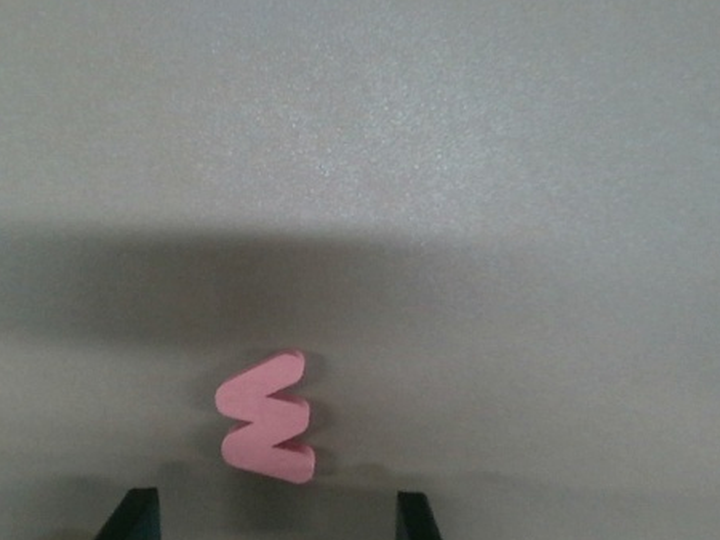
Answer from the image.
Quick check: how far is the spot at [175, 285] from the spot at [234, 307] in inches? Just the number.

0.7

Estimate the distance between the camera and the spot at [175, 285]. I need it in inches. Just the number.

6.6

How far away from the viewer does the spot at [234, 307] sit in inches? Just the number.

6.6

